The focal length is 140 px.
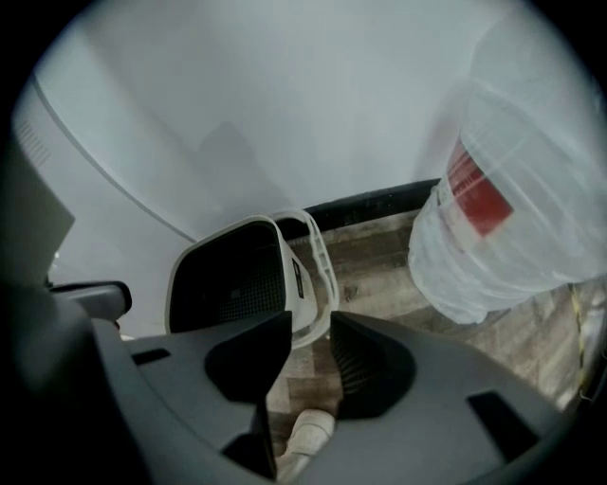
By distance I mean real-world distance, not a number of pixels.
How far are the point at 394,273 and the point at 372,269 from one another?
54 millimetres

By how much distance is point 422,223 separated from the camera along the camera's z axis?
0.222m

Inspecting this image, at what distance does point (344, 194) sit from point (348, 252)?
14.6cm

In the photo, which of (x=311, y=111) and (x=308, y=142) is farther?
(x=308, y=142)

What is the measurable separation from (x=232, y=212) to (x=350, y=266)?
311mm

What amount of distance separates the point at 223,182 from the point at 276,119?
148 mm

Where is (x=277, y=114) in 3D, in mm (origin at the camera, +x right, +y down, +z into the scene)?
(-38, -172, 153)

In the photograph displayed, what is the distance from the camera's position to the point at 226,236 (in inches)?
8.95

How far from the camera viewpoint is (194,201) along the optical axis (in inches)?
10.19

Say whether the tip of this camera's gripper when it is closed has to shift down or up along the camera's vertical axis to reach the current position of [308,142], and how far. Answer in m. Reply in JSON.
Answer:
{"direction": "up", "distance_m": 0.205}

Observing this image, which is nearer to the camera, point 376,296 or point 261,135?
point 261,135

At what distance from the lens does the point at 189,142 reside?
0.158m

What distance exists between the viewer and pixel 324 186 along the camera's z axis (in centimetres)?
27.4

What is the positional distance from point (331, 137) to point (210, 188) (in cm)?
23.8

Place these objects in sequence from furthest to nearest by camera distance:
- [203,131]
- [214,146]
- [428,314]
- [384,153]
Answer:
[428,314], [384,153], [214,146], [203,131]

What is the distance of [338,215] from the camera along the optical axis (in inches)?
13.54

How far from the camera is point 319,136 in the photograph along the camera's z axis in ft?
0.614

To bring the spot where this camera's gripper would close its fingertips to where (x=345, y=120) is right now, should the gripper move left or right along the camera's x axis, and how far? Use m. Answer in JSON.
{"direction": "right", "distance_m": 0.065}

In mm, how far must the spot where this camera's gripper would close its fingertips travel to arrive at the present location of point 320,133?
229

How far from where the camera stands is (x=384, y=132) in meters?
0.177

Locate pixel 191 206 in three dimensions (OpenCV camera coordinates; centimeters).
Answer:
(-26.0, -7.8, 26.9)

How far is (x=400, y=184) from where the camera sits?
0.272 metres

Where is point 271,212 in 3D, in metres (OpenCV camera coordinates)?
(-0.079, -0.067, 0.324)

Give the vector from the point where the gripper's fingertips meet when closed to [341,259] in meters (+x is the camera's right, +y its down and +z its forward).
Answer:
(0.100, -0.007, 0.249)

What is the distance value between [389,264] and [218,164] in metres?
0.414

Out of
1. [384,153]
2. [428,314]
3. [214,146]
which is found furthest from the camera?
[428,314]

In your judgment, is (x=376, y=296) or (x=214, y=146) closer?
(x=214, y=146)
